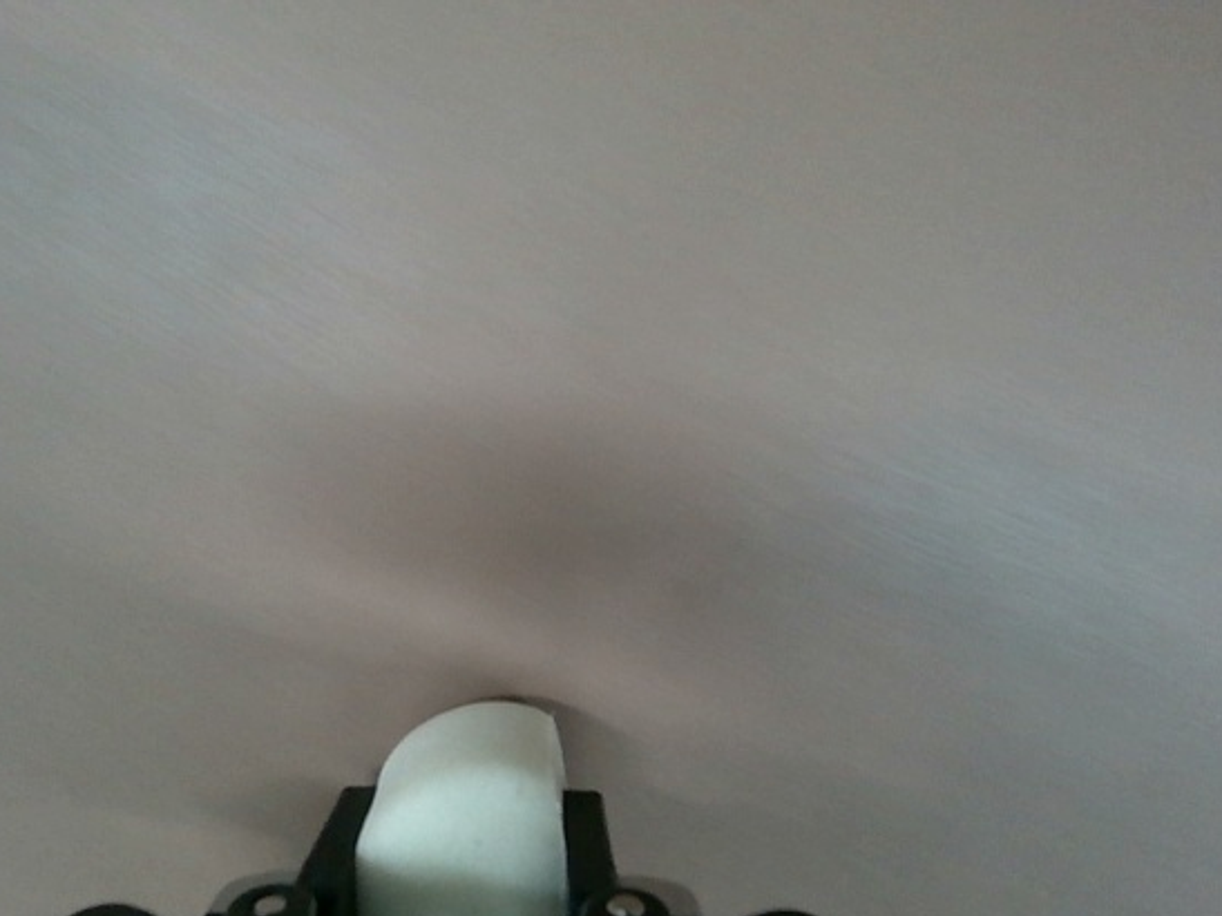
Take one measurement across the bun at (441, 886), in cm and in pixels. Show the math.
Real size ≈ 3.2 cm
Endpoints: (358, 886), (568, 886)
Size in pixels = 568 - 358 = 210 px
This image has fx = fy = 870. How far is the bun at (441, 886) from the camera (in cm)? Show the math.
Depth = focal length * real size / size in pixels = 870 * 3.2 / 210 = 13.3 cm
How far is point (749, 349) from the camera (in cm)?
14.6
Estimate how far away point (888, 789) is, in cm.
16.3
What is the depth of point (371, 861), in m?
0.133
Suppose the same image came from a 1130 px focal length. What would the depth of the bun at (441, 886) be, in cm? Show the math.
Depth = focal length * real size / size in pixels = 1130 * 3.2 / 210 = 17.2 cm
